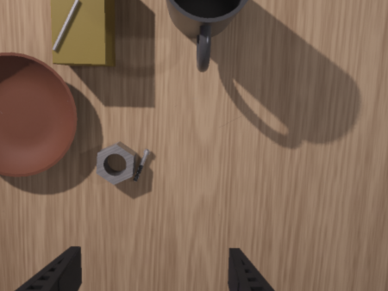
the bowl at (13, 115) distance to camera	373 millimeters
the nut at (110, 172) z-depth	378 millimeters
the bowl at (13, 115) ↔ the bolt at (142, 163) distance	148 millimeters
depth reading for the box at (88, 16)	316 millimeters
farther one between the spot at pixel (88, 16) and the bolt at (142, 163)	the bolt at (142, 163)
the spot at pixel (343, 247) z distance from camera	418 millimeters
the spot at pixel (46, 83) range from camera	364 millimeters
